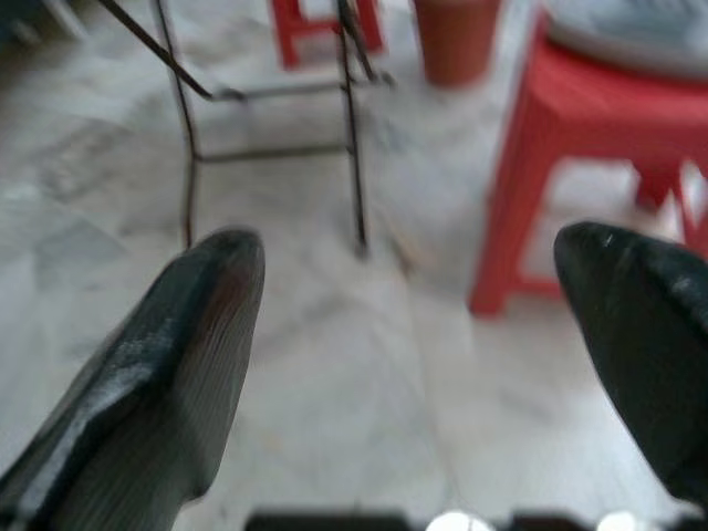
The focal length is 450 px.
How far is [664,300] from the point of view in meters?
0.07

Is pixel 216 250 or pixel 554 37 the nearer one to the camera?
pixel 216 250

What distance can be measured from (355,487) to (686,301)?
767 mm

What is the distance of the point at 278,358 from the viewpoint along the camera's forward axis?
888mm

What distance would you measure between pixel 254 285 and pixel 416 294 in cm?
83.9

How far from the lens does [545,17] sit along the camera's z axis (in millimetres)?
575

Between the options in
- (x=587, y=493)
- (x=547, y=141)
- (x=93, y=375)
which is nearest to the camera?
(x=93, y=375)

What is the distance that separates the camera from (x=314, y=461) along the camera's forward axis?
2.536 feet

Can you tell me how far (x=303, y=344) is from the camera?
89.6 centimetres

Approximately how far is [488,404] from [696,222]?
16.35 inches

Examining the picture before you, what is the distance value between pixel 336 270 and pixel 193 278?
909mm

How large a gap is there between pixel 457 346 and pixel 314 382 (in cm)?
27.8

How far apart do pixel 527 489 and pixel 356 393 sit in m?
0.32

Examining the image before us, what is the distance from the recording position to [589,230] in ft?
0.30

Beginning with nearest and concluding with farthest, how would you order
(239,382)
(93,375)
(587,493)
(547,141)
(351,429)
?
(93,375) → (239,382) → (547,141) → (587,493) → (351,429)

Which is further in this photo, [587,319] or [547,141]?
[547,141]

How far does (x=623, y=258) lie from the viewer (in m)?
0.08

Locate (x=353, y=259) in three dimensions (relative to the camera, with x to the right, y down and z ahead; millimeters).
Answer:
(5, -6, 986)

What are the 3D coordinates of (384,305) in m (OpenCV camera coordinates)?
(0.068, 0.089, 0.912)

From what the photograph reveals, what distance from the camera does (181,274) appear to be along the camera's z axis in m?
0.07

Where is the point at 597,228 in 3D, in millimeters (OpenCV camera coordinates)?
(49, -7, 89)

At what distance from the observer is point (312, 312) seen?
931mm

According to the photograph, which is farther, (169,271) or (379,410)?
(379,410)
